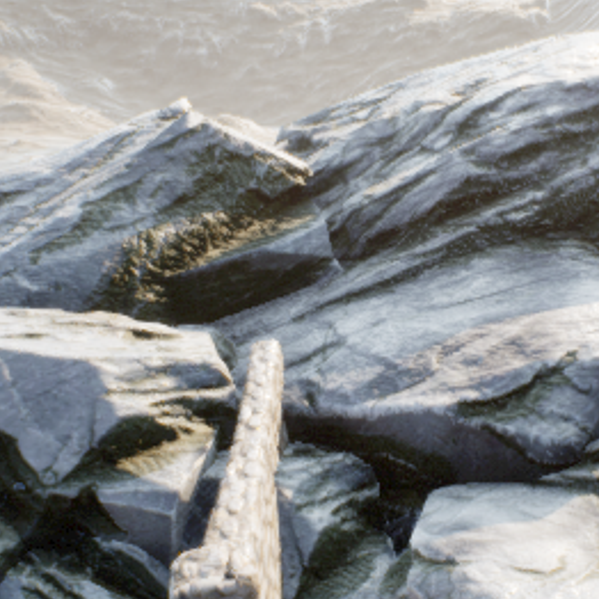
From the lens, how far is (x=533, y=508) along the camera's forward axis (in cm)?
850

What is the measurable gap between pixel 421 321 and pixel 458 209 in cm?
336

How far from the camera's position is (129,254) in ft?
46.6

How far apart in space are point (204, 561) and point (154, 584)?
2633mm

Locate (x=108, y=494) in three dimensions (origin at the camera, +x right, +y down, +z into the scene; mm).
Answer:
(-2119, 2232, 9039)

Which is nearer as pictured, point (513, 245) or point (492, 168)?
point (513, 245)

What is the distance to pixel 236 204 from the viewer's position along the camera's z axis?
1635 centimetres

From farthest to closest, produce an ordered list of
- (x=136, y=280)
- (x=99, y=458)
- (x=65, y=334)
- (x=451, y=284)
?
(x=136, y=280) > (x=451, y=284) > (x=65, y=334) > (x=99, y=458)

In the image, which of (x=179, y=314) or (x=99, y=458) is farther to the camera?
(x=179, y=314)

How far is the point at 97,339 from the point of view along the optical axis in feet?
36.8

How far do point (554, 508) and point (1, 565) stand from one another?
6.24m

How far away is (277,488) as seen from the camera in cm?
979

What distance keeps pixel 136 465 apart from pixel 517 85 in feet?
40.0

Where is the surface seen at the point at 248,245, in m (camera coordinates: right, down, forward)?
(-0.94, -1.13, 15.18)

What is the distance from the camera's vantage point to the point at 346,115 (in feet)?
71.2

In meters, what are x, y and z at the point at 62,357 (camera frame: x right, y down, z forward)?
(-2.99, 0.73, 10.21)

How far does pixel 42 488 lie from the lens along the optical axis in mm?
9176

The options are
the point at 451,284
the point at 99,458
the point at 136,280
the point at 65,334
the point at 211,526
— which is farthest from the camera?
the point at 136,280

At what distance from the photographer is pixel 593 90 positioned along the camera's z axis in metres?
15.0

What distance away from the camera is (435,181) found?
14.9 meters

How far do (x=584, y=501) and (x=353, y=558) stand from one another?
315 centimetres

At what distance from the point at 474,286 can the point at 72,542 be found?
7373 mm

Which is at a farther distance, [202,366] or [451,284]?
[451,284]
